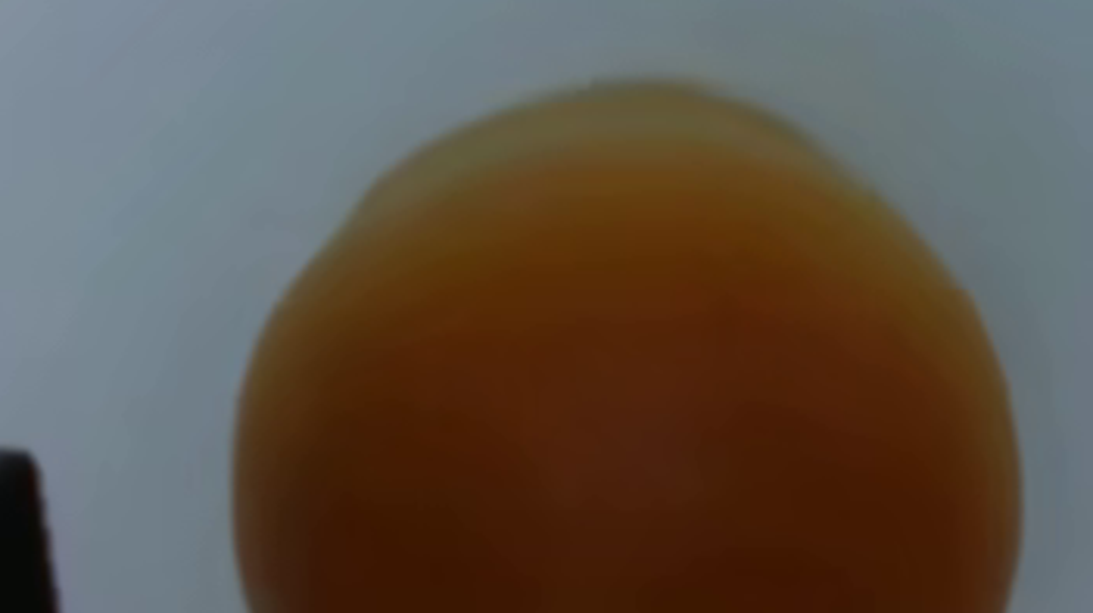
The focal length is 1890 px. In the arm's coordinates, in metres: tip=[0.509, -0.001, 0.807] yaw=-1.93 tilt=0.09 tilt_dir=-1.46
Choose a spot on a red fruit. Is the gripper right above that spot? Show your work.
Red fruit: at (630, 430)
Going straight down, the gripper lands at: (699, 414)
Offset right in the picture ≈ -0.005 m
Offset up in the picture ≈ -0.001 m
Picture right, in the arm's axes = (cos(yaw), sin(yaw)) = (cos(-1.93), sin(-1.93)) = (-0.352, -0.936)
Picture up, in the arm's axes = (-sin(yaw), cos(yaw)) = (0.936, -0.352)
Move = offset right · picture right + offset up · picture up = -0.005 · (-0.352, -0.936) + (-0.001) · (0.936, -0.352) = (0.001, 0.005) m
Goal = tip + move = (0.509, -0.001) + (0.001, 0.005) = (0.510, 0.004) m
Distance to move = √(0.001² + 0.005²) = 0.005 m
Lined up (within 0.02 m)? 0.005 < 0.02, so yes
